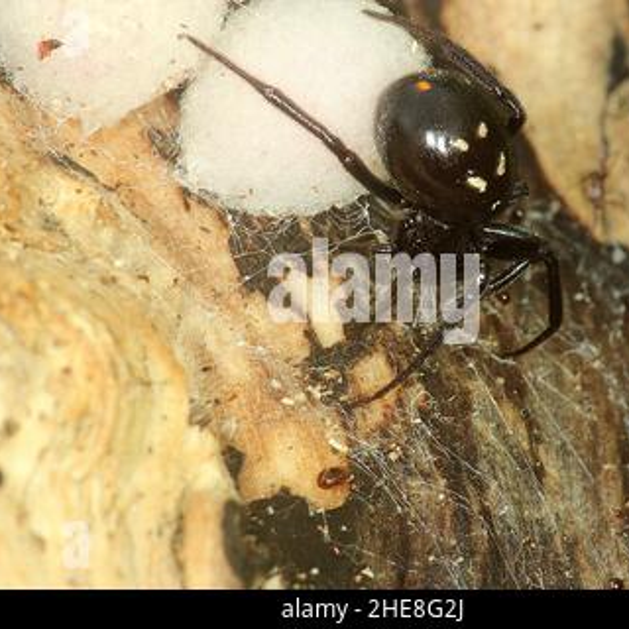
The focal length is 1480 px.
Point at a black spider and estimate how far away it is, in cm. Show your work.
Position in the image: (443, 170)
Opposite edges: (368, 12), (541, 343)
Size in the image = √((541 − 368)² + (343 − 12)²) = 373 px
Physical size ≈ 1.4 cm
Depth = focal length × physical size ÷ size in the image = 1480 × 1.4 ÷ 373 = 5.6 cm
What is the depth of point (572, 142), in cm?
6.1
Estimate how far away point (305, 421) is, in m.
0.05
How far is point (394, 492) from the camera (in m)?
0.05
